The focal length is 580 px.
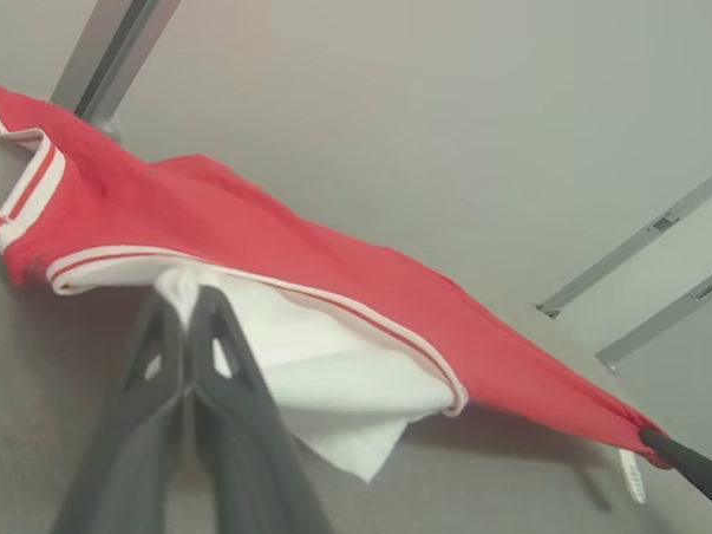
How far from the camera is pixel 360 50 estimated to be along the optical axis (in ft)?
2.15

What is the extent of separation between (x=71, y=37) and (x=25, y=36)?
42mm

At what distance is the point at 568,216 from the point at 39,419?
101.5 cm

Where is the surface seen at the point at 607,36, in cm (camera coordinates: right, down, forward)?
(30.0, -28.3, 80.0)

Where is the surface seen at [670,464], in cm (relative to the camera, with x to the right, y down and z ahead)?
(19.6, 12.7, 42.8)

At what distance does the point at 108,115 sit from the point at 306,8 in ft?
0.76

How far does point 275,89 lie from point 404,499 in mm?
494

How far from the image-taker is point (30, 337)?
0.574ft

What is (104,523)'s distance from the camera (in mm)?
59

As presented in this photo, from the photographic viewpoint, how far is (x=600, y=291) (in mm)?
1259

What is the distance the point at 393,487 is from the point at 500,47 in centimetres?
61.3

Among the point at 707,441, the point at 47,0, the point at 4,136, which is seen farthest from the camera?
the point at 707,441

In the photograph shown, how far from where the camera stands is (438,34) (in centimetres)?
68.7

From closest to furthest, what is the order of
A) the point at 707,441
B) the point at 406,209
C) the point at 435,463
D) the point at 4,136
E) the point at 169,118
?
the point at 4,136 → the point at 435,463 → the point at 169,118 → the point at 406,209 → the point at 707,441

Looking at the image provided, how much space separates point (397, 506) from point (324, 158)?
551 mm

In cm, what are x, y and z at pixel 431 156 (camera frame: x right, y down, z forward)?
(9.7, -14.8, 82.8)

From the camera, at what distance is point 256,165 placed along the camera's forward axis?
0.71 m

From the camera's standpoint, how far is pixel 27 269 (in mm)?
188

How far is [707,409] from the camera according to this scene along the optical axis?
113.3 centimetres

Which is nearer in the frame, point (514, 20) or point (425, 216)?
point (514, 20)

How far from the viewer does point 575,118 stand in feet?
2.93

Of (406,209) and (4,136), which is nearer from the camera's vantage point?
(4,136)

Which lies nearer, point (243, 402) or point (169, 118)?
point (243, 402)
